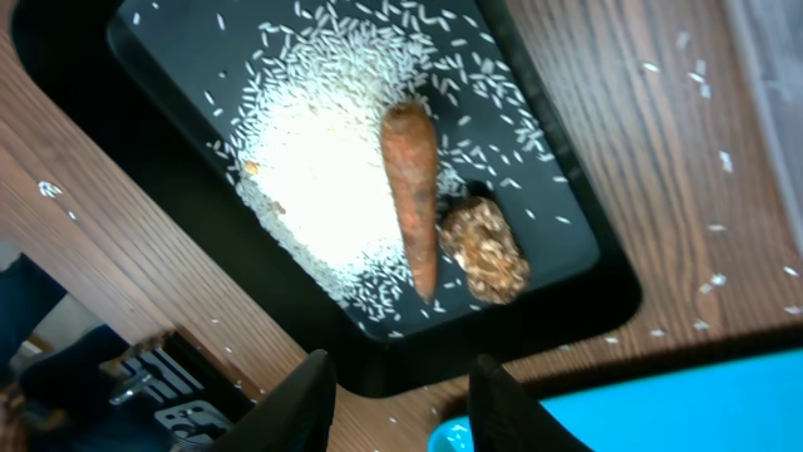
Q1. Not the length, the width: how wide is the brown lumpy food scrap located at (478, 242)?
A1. 1.3 inches

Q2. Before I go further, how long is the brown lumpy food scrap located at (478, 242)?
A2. 2.4 inches

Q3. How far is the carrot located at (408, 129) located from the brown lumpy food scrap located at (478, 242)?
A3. 3.0 inches

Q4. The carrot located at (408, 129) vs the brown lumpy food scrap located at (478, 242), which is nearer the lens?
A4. The carrot

